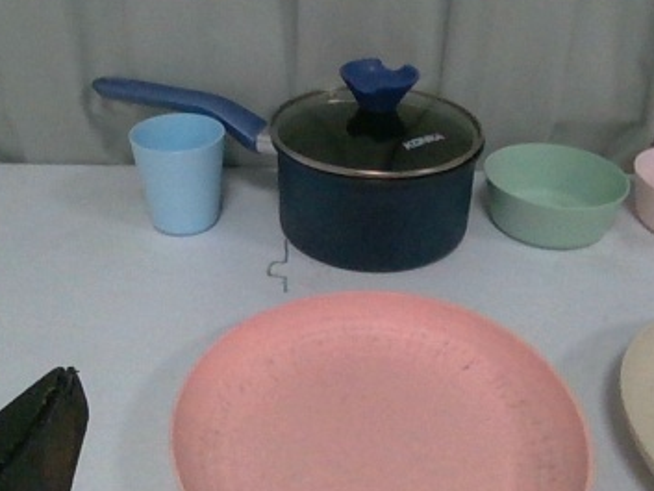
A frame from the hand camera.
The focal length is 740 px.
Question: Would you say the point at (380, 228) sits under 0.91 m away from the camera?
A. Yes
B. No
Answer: A. Yes

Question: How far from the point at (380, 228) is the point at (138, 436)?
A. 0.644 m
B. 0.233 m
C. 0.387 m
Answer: B. 0.233 m

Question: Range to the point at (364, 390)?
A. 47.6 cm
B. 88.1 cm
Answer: A. 47.6 cm

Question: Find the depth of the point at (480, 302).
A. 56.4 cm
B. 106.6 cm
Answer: A. 56.4 cm

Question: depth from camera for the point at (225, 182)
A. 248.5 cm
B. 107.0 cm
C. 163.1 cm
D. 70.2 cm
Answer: D. 70.2 cm

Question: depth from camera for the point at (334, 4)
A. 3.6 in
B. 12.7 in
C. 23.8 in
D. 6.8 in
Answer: C. 23.8 in

